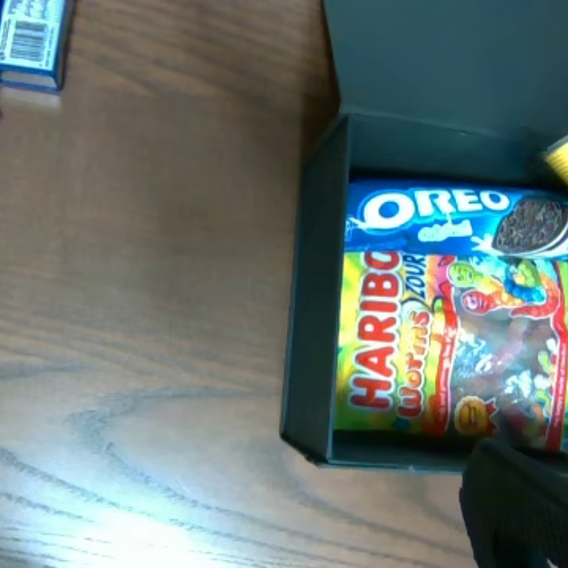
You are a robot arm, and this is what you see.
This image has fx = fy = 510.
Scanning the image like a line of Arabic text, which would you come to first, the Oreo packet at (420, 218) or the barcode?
the Oreo packet
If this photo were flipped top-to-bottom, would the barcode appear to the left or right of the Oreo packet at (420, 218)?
left
